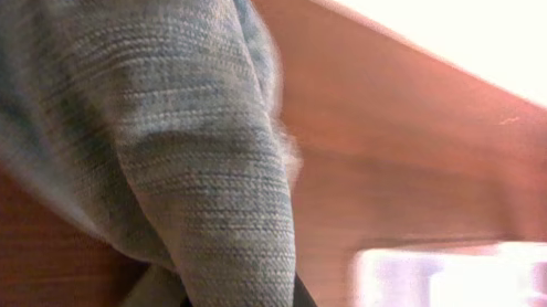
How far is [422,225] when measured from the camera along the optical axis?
38.9 cm

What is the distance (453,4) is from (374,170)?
18.5cm

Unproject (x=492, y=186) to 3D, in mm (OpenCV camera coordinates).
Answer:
(285, 42, 484)

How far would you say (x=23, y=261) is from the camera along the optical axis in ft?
0.611

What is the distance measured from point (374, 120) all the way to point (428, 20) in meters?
0.139

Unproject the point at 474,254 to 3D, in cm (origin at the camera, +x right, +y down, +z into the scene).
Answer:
(23.9, 12.1, 44.2)

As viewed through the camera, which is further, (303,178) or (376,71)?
(376,71)

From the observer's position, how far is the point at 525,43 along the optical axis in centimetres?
43.9

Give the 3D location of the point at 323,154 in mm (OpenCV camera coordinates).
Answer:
(43, 0, 318)

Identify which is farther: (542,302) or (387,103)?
(542,302)

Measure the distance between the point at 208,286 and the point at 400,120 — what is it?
35.5cm

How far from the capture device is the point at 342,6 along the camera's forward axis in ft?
1.149

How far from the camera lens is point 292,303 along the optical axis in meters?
0.068

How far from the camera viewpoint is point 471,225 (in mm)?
445

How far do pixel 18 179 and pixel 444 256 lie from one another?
0.406 meters

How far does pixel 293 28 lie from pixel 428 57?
0.199 meters

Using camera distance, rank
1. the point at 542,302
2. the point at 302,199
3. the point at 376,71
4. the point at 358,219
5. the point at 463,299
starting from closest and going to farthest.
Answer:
the point at 302,199 < the point at 358,219 < the point at 376,71 < the point at 463,299 < the point at 542,302

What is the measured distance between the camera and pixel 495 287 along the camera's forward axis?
463mm

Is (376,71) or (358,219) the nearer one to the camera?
(358,219)

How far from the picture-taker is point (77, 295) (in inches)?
7.85

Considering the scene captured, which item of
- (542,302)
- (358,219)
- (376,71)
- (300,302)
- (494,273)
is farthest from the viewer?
(542,302)

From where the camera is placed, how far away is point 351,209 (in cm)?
33.2

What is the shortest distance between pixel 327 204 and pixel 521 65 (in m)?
0.384
